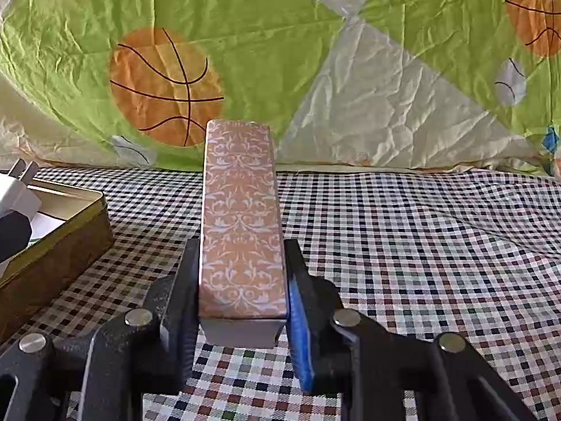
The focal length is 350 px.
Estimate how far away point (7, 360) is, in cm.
5.6
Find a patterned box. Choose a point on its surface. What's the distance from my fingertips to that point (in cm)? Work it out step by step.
Where the fingertips would meet: pixel (241, 255), depth ≈ 12.9 cm
Patterned box: pixel (241, 216), depth ≈ 10.8 cm
Forward = object depth − fingertip depth = 10.8 − 12.9 = -2.1 cm
Right of the fingertips ≈ 0.0 cm
Down from the fingertips ≈ -1.9 cm
Total distance = √(forward² + right² + down²) = √((-2.1)² + 0.0² + (-1.9)²) = 2.8 cm
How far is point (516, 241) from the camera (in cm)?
27.0
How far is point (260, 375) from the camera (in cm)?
18.0
